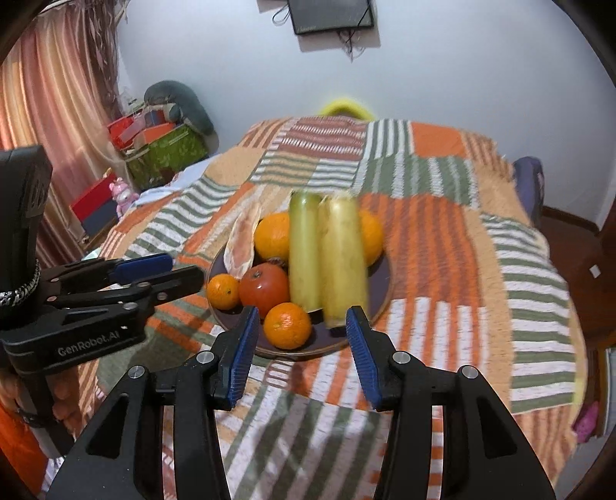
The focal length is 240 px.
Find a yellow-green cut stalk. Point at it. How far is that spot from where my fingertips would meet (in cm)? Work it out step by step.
Where the fingertips would meet: at (303, 320), depth ≈ 12.9 cm
Yellow-green cut stalk: at (341, 250), depth ≈ 17.8 cm
Forward = object depth − fingertip depth = 17.8 − 12.9 = 4.9 cm
Right of the fingertips ≈ 2.9 cm
Down from the fingertips ≈ -4.0 cm
Distance = √(forward² + right² + down²) = √(4.9² + 2.9² + (-4.0)²) = 7.0 cm
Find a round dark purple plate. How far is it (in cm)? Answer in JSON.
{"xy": [323, 340], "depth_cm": 18.7}
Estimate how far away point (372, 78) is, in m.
0.912
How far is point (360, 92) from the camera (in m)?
0.994
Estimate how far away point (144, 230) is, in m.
0.337
